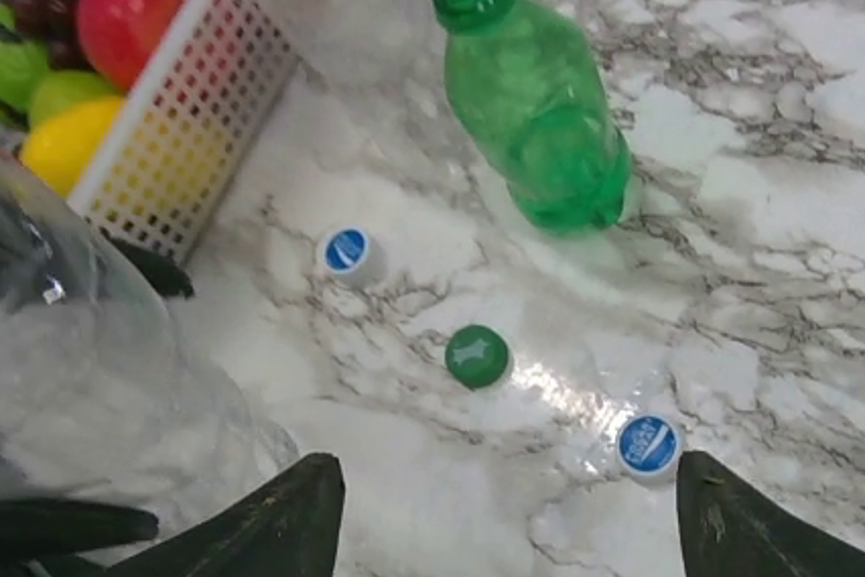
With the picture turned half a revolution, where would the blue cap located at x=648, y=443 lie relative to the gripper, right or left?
Left
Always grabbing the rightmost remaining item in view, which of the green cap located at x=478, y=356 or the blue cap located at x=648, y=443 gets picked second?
The green cap
